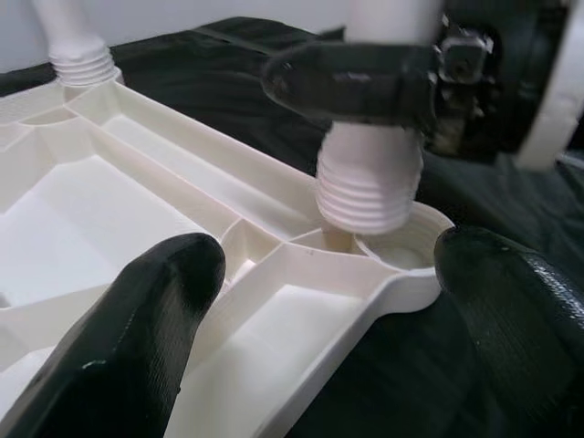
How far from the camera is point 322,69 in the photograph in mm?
115

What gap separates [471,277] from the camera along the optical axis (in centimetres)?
8.2

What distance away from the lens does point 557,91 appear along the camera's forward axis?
4.05 inches

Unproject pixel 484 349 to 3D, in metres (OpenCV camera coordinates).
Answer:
(0.039, 0.027, 0.076)

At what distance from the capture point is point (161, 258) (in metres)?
0.077

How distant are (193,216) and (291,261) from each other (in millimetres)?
84

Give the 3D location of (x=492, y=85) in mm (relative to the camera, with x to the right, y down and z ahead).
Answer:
(58, -39, 108)

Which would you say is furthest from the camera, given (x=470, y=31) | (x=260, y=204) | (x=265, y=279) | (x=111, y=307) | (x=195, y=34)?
(x=195, y=34)

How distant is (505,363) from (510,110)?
75mm

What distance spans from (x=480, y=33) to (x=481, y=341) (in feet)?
0.278

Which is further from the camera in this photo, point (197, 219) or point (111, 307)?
point (197, 219)

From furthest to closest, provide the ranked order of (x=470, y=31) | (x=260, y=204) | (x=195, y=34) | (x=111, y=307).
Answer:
(x=195, y=34) → (x=260, y=204) → (x=470, y=31) → (x=111, y=307)

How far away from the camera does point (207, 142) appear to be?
285 millimetres

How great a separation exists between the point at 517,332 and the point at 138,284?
0.071 metres

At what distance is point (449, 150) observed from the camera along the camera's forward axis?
4.92 inches

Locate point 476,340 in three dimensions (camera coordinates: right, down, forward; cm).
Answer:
(3.9, 2.7, 8.0)

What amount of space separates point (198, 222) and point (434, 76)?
17.1 cm

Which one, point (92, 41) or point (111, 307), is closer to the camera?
point (111, 307)

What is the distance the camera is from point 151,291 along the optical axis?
0.223 feet

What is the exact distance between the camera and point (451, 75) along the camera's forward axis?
0.107 metres

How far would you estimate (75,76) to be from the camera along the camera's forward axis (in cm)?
32.8

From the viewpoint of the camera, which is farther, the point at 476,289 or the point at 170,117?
the point at 170,117
